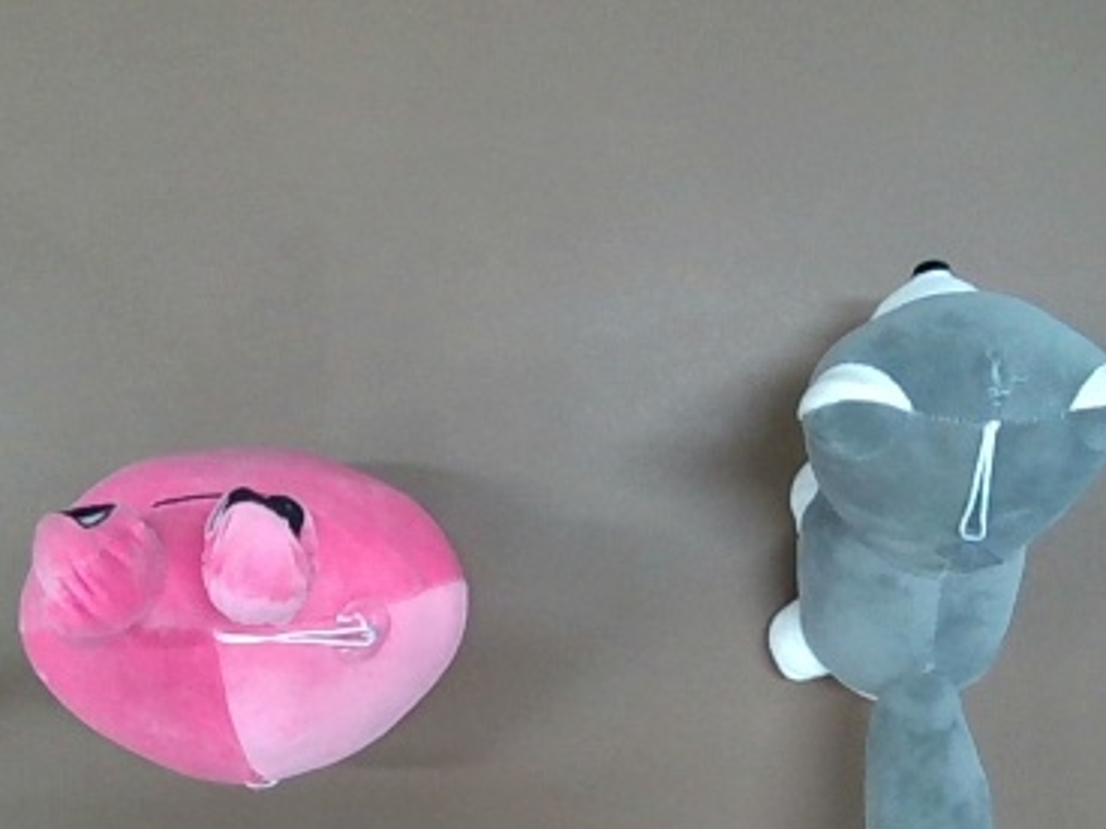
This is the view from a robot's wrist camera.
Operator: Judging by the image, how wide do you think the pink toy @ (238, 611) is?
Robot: 17.9 cm
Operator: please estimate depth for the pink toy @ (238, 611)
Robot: 40.9 cm
